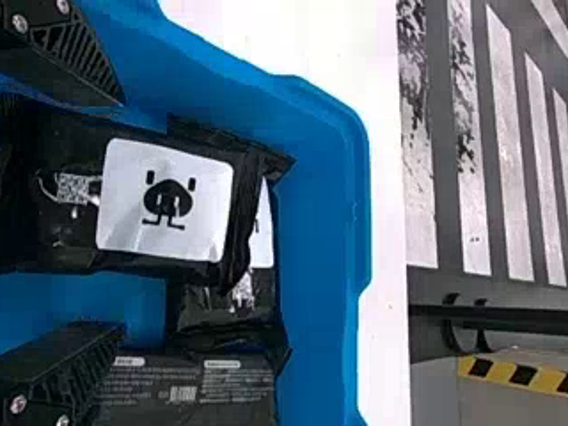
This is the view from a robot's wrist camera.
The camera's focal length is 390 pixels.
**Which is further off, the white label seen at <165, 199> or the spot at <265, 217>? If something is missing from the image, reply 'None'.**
The spot at <265, 217>

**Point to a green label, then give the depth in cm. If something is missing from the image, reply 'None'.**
None

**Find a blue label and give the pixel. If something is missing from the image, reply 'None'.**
None

